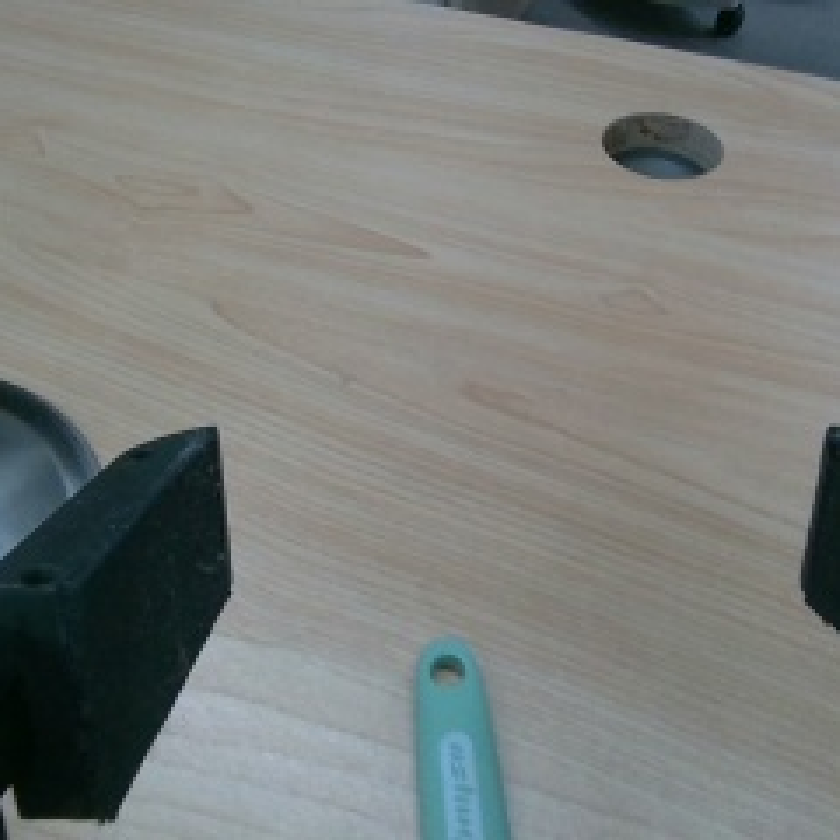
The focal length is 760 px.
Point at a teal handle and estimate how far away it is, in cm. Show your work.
Position in the image: (460, 743)
Edge pixels: (414, 741), (491, 737)
Apparent size = sqrt((491 - 414)^2 + (741 - 737)^2) = 77 px
Physical size: about 1.6 cm
Depth = focal length * physical size / apparent size = 760 * 1.6 / 77 = 15.8 cm
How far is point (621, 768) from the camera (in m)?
0.164
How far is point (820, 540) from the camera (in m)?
0.094
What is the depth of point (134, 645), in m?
0.074
